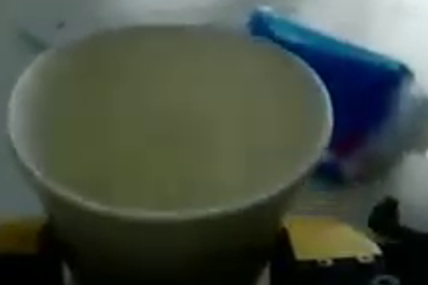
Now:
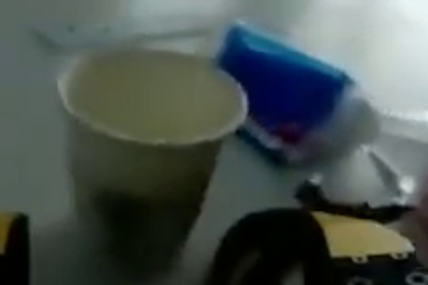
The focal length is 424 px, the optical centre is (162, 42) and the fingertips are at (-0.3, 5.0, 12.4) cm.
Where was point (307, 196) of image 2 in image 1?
[383, 214]
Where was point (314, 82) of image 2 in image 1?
[367, 75]
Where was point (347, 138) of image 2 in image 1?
[409, 140]
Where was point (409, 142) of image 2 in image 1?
out of view
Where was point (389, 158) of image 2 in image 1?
out of view
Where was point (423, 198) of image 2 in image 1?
out of view
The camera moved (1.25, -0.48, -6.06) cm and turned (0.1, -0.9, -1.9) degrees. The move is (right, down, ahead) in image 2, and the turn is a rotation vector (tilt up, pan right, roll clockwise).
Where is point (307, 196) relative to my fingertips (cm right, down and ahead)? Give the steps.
Match in image 1: (383, 214)
Lens distortion: too large to triangulate
Depth by eye ≈ 20.3 cm
Right of the camera ≈ 7.6 cm
Down from the camera ≈ 8.1 cm
Offset = (right, down, depth) - fingertips = (7.6, 8.1, 20.3) - (-0.3, 5.0, 12.4) = (7.9, 3.1, 7.9) cm
If I closed now, would that point be between the fingertips? no
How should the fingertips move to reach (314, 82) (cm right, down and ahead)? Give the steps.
Match in image 1: (367, 75)
Lens distortion: too large to triangulate
Depth by eye ≈ 27.3 cm
Right of the camera ≈ 10.3 cm
Down from the camera ≈ 2.7 cm
Offset = (right, down, depth) - fingertips = (10.3, 2.7, 27.3) - (-0.3, 5.0, 12.4) = (10.6, -2.3, 14.9) cm
If I closed now, would that point be between the fingertips? no
